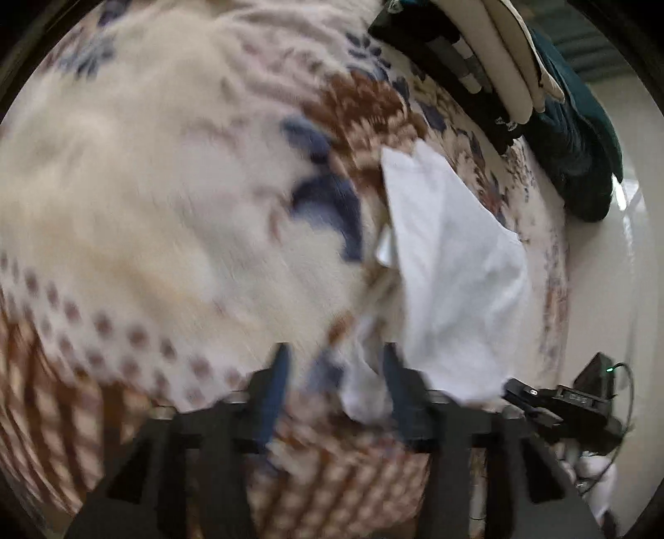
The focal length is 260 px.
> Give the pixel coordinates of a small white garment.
(452, 265)
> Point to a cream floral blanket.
(166, 207)
